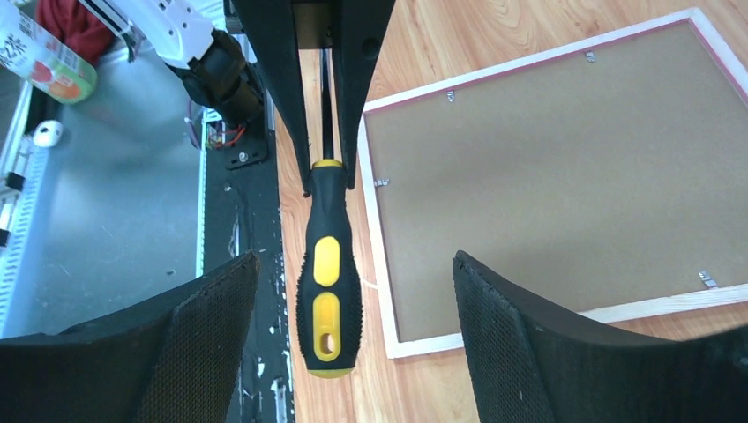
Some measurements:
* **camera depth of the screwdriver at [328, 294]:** 166 millimeters.
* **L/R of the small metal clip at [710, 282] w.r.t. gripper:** Right.
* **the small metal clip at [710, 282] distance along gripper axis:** 92 millimeters.
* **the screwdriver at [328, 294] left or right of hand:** Left.
